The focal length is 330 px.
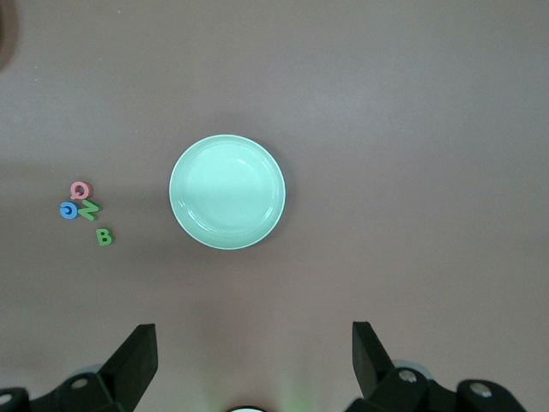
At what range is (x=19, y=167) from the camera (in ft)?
1.934

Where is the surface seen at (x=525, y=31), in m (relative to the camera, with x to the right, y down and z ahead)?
(0.404, -0.286, 0.535)

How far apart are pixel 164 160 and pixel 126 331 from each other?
34.4 centimetres

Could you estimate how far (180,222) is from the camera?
0.575 metres

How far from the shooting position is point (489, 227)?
59.5 centimetres

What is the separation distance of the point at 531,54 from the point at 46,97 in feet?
2.681

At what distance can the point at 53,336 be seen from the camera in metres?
0.649

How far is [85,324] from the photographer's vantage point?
25.35 inches

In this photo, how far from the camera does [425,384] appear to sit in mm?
100

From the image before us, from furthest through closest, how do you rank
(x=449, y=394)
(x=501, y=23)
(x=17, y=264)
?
(x=17, y=264) → (x=501, y=23) → (x=449, y=394)

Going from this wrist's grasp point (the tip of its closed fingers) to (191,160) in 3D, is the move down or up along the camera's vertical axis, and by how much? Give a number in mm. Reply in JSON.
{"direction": "up", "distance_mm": 140}

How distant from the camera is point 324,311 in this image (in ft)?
2.068

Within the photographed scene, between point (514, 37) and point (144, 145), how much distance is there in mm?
642

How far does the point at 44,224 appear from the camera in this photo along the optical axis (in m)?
0.608

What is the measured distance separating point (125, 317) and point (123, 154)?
12.25 inches

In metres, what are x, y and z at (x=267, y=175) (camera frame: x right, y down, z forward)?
(-0.016, -0.055, 0.580)

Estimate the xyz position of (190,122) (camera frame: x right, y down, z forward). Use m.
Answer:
(-0.147, -0.146, 0.571)

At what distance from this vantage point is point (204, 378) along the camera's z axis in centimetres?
66.1

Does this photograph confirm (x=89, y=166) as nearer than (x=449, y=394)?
No

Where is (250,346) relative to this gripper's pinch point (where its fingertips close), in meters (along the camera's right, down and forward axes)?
(-0.039, 0.211, 0.482)

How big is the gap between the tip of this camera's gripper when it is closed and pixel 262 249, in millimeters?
447

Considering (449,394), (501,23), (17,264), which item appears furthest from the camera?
(17,264)

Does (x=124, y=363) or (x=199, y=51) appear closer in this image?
(x=124, y=363)

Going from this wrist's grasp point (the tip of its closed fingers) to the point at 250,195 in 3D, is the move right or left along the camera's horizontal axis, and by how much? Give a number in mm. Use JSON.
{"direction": "left", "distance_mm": 36}

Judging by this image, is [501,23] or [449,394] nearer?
[449,394]

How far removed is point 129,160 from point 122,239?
145mm

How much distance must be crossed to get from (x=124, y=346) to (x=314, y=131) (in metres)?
0.495
